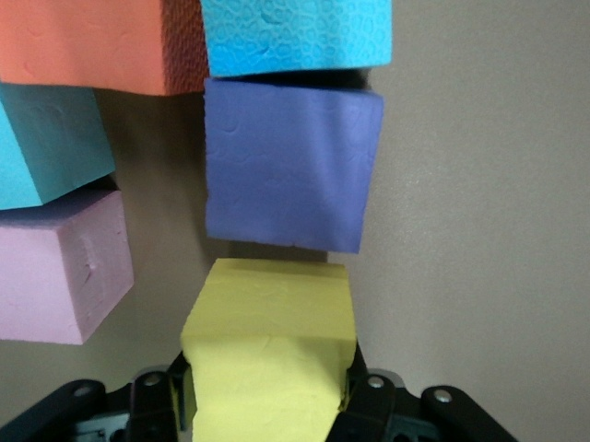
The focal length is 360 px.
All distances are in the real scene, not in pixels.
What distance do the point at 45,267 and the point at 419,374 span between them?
0.22 meters

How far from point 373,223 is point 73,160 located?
0.15 metres

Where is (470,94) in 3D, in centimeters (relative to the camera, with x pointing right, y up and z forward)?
(8.0, 6.1, 16.5)

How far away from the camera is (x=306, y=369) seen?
0.12 meters

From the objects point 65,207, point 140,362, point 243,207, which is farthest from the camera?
point 140,362

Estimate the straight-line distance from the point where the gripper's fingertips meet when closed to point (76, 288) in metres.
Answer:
0.10

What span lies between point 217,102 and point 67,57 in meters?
0.05

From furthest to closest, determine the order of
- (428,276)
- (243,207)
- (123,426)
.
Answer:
(428,276) → (243,207) → (123,426)

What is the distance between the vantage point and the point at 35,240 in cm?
15.2

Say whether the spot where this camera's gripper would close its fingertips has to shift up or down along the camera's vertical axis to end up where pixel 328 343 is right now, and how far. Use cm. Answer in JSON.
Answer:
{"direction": "up", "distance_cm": 2.2}

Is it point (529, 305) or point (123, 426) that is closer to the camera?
point (123, 426)

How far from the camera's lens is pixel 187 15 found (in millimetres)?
129

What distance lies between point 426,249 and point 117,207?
174mm

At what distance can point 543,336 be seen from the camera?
0.696ft

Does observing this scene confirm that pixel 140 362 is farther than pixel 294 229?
Yes

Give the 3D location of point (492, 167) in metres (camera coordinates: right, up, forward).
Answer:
(0.097, 0.029, 0.177)

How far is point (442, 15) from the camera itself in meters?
0.15

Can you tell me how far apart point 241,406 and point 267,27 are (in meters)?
0.13

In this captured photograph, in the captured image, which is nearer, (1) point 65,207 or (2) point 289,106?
(2) point 289,106

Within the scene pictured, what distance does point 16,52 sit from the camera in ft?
0.39

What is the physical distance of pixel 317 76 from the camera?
0.543 ft

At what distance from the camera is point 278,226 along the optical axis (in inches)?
5.49

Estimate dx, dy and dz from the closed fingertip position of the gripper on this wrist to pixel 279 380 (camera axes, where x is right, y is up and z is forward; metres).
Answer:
(0.004, 0.007, -0.039)

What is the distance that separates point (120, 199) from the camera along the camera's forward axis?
20.2 cm

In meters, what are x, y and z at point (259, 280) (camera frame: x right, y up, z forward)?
(-0.016, -0.024, 0.153)

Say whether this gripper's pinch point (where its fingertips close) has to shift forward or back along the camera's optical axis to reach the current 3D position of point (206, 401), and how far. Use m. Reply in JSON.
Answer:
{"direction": "back", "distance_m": 0.036}

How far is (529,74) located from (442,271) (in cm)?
10.6
